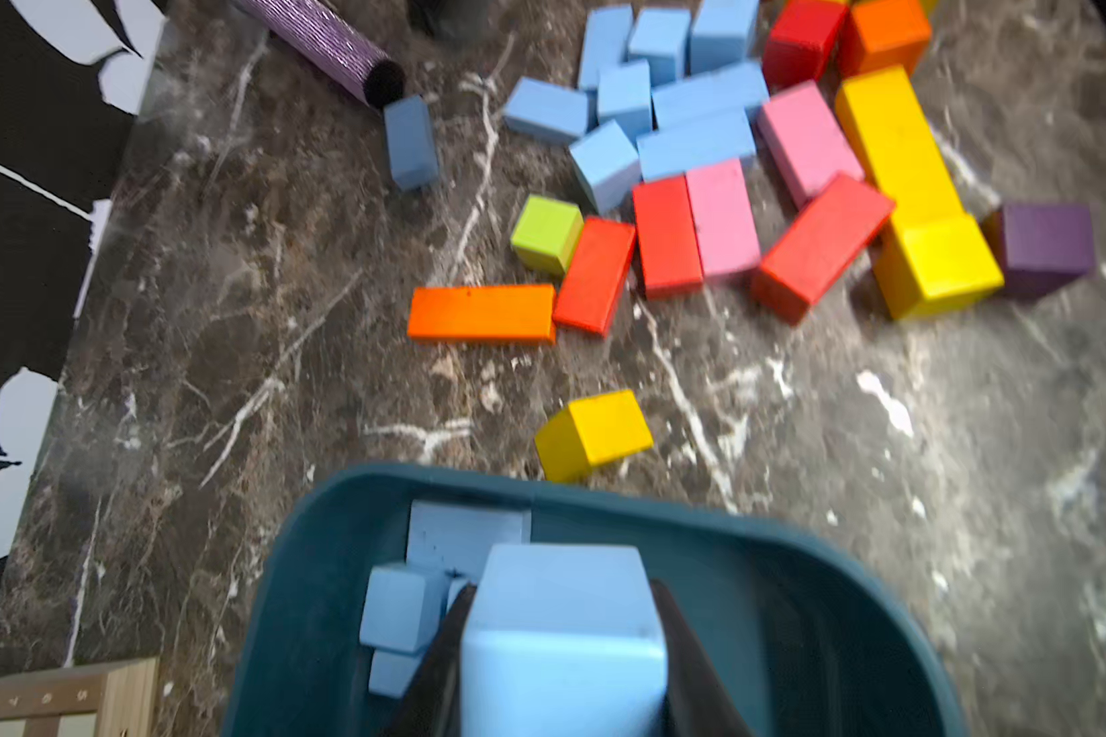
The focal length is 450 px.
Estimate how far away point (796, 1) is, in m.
0.24
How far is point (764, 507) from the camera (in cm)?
20.7
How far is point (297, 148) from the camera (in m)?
0.37
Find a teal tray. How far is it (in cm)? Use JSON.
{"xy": [820, 652], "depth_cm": 18.4}
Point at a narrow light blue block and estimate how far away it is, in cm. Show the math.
Position in the image: (659, 39)
Edge pixels: (629, 42), (686, 49)
Apparent span = sqrt((686 - 629)^2 + (49 - 42)^2) = 57 px
True span: about 3.3 cm
Distance from the camera = focal length * true span / apparent span = 450 * 3.3 / 57 = 26.1 cm
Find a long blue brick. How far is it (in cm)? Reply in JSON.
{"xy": [734, 86], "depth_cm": 25.6}
